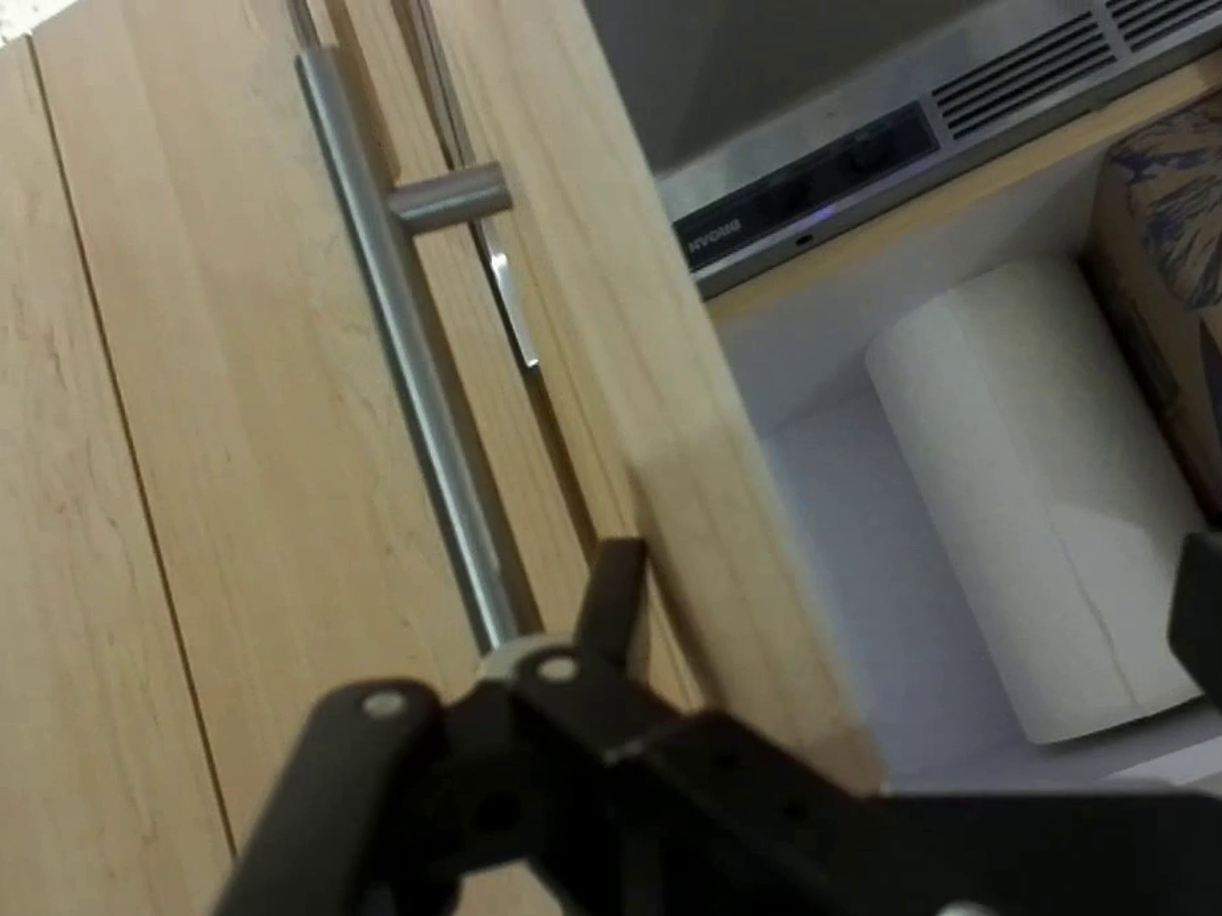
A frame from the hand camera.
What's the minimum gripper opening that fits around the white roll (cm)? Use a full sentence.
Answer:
Edge to edge, the white roll spans 14.9 centimetres.
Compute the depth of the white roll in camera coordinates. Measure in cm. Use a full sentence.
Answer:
The camera sees the white roll at a depth of 59.1 centimetres.
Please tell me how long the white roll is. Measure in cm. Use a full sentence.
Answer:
The physical length of the white roll comes to roughly 27.7 centimetres.
